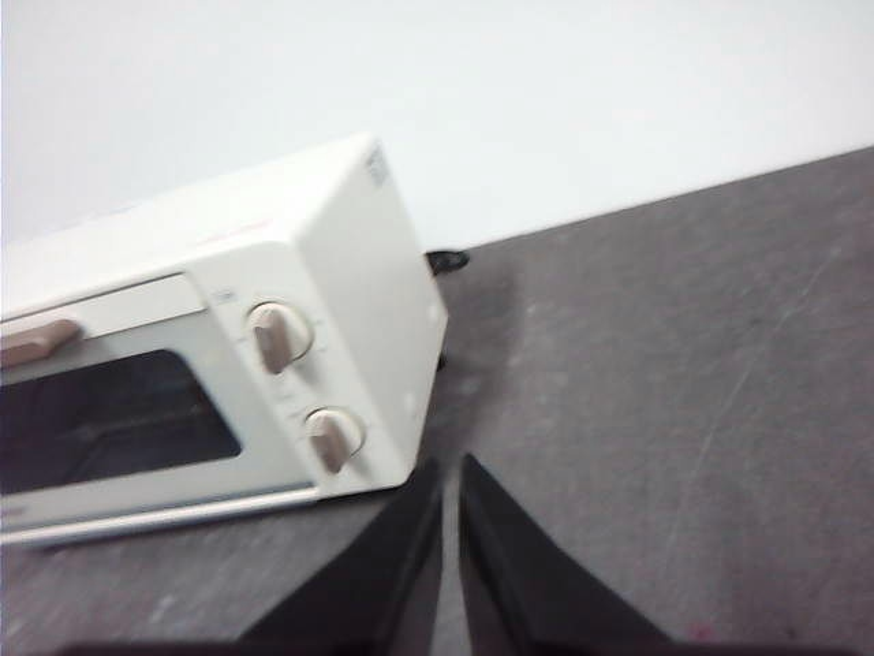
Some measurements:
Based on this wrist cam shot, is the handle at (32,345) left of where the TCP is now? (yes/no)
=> yes
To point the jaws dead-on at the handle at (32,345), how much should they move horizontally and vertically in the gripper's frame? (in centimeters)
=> left 21.9, down 5.5
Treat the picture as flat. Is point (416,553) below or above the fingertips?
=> below
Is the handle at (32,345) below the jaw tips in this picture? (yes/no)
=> no
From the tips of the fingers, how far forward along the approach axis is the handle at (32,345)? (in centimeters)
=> 19.5
